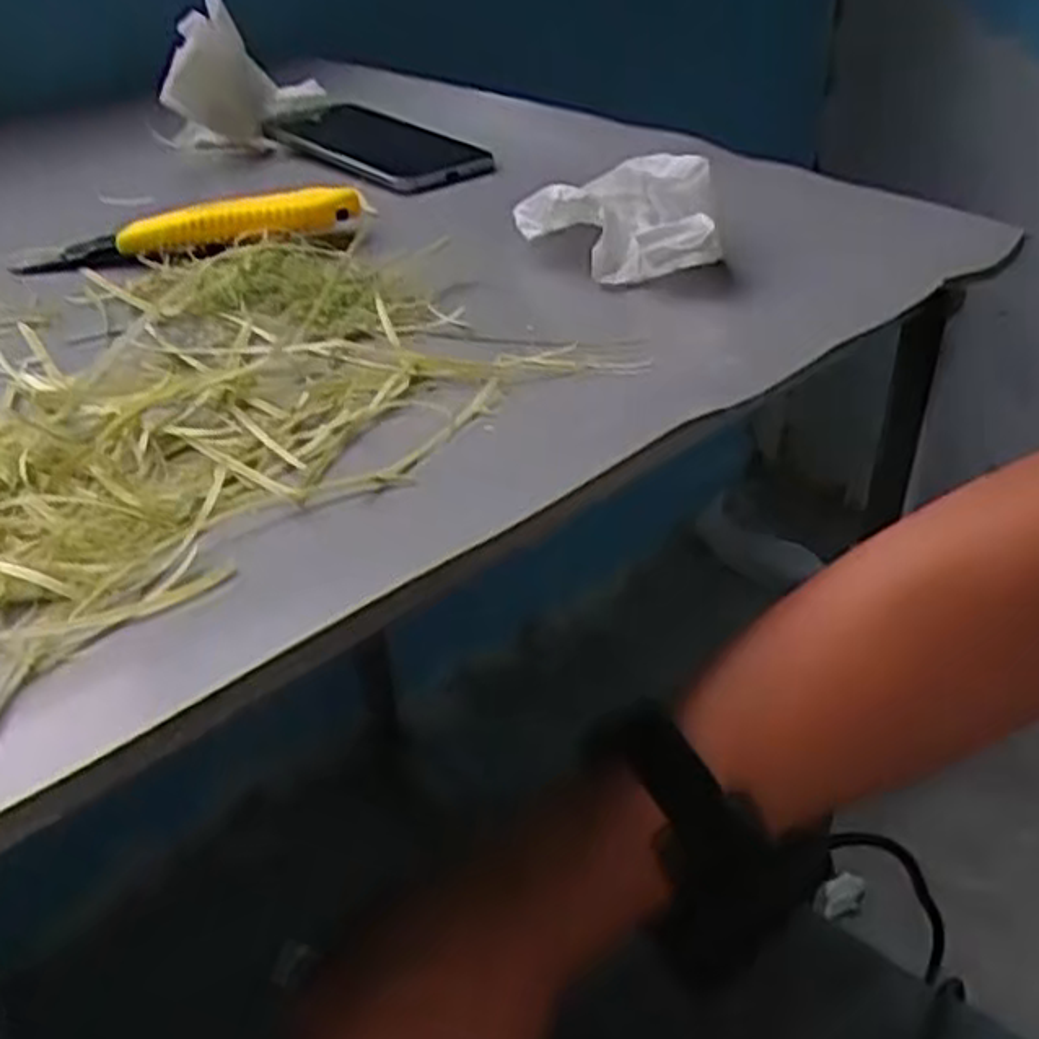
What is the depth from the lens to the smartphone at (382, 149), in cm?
68.6
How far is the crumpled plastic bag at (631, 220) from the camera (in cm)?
51.6
